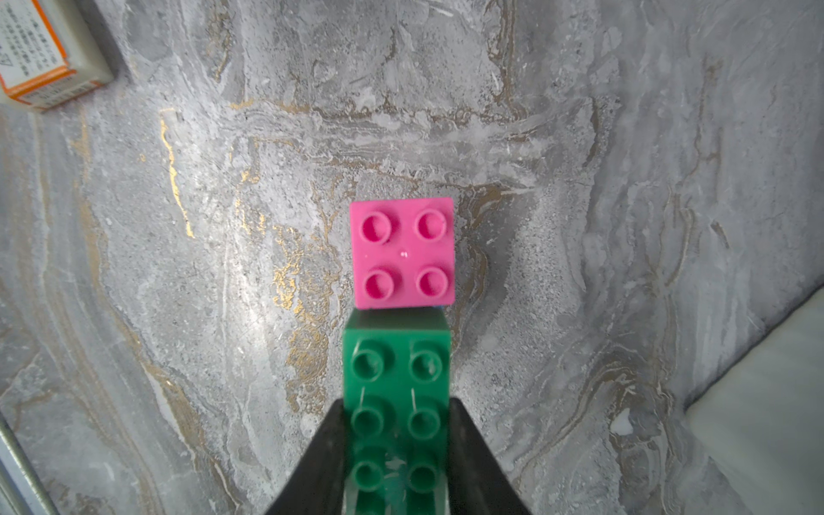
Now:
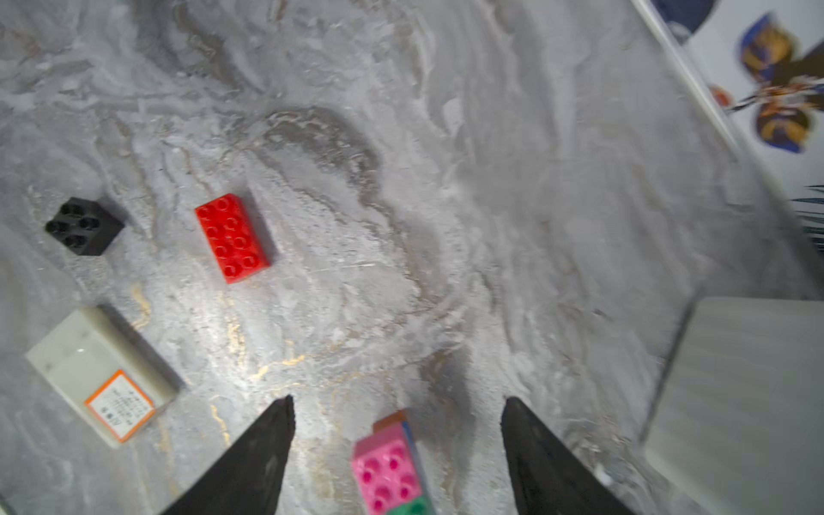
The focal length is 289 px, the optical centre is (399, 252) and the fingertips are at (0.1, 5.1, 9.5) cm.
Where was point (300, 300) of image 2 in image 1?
[329, 20]
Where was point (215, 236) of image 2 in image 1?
out of view
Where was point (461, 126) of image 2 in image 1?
out of view
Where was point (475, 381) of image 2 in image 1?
[525, 247]
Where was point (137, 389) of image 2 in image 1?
[47, 26]
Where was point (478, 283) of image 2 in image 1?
[584, 115]
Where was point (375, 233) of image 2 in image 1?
out of view
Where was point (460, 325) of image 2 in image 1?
[536, 163]
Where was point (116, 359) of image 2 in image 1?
out of view
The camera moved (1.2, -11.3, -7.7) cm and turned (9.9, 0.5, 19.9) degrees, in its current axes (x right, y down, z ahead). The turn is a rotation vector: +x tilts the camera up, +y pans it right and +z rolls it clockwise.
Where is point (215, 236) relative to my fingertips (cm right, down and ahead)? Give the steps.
Same point in image 1: out of view, so can't triangulate
Depth by eye ≈ 23.3 cm
Right of the camera = (x − centre x) × depth ÷ focal length = (215 − 399) × 23.3 ÷ 289 = -14.8 cm
Down from the camera = (y − centre y) × depth ÷ focal length = (236 − 252) × 23.3 ÷ 289 = -1.3 cm
Offset = (right, down, depth) − fingertips = (-14.8, -1.3, 23.3) − (0.1, 5.1, 9.5) = (-14.9, -6.4, 13.8) cm
Would closing now pinch that exact spot? no
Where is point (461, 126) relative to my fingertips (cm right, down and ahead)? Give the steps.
Same point in image 1: out of view, so can't triangulate
Depth by eye ≈ 28.3 cm
Right of the camera ≈ 6.1 cm
Down from the camera ≈ -11.5 cm
Offset = (right, down, depth) − fingertips = (6.1, -11.5, 28.3) − (0.1, 5.1, 9.5) = (6.0, -16.6, 18.8) cm
Would closing now pinch that exact spot? no
